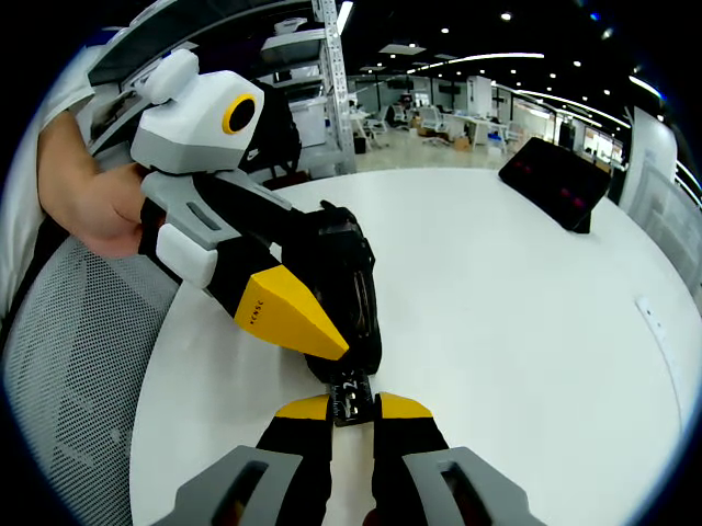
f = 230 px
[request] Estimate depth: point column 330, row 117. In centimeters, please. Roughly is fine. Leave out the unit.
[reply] 90
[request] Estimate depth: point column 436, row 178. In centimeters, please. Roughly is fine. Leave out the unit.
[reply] 39
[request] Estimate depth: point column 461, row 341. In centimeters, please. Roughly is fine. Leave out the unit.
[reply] 15
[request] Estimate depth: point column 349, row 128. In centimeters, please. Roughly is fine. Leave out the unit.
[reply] 73
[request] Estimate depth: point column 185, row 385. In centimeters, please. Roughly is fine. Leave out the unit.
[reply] 14
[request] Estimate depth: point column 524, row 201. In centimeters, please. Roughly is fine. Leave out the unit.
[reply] 31
